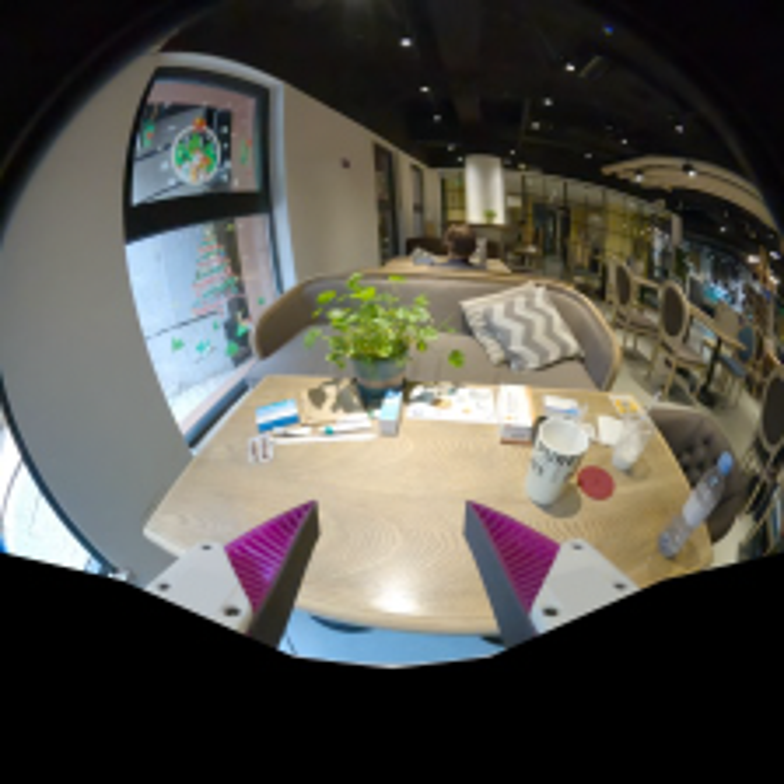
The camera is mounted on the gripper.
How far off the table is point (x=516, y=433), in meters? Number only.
0.02
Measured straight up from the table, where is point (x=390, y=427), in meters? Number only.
0.02
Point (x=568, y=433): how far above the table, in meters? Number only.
0.11
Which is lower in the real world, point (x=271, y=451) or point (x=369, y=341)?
point (x=271, y=451)
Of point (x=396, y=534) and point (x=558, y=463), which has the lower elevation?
point (x=396, y=534)
